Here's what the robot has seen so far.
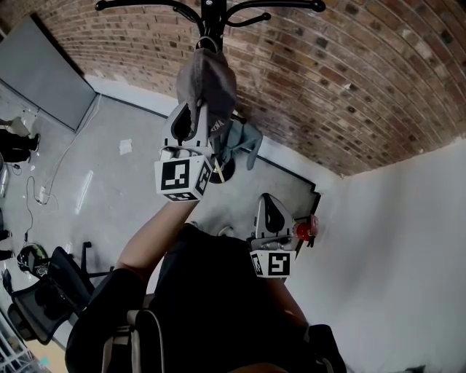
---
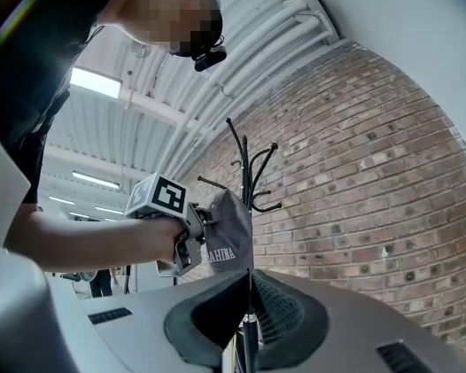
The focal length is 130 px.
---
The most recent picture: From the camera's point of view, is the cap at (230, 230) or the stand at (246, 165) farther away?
stand
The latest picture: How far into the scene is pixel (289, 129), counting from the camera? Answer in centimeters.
78.9
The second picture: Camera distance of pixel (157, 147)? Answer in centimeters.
232.2
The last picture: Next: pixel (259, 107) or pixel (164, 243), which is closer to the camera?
pixel (164, 243)
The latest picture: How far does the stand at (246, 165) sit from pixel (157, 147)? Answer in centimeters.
235.9
